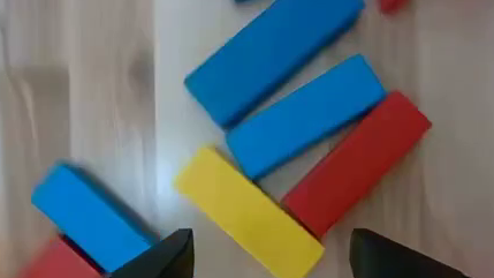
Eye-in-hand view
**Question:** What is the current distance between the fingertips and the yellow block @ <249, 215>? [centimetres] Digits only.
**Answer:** 6.0

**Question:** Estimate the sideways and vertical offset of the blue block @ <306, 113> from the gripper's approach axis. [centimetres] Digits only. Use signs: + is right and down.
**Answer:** [2.1, -2.7]

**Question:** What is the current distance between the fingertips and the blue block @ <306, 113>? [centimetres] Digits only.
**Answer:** 8.2

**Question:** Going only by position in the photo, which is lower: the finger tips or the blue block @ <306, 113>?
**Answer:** the finger tips

